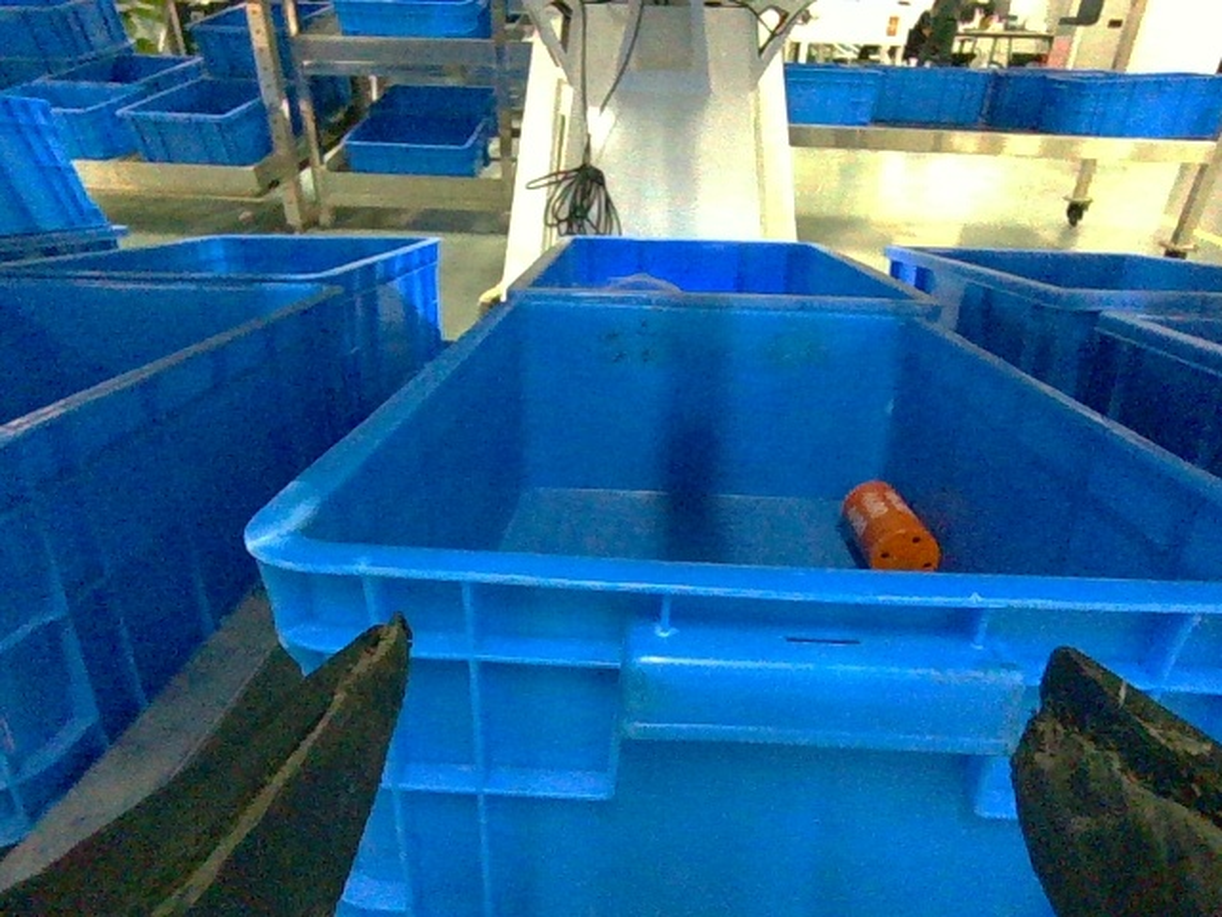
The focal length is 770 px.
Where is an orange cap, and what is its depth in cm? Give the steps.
Position in the image: (890, 526)
Edge pixels: (858, 553), (917, 514)
Apparent span = √((917 − 858)² + (553 − 514)²) = 71 px
Actual span ≈ 4.6 cm
Depth = focal length × actual span / apparent span = 770 × 4.6 / 71 = 49.9 cm
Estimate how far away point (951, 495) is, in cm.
48.7
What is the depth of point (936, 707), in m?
0.20
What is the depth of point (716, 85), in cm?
119.5
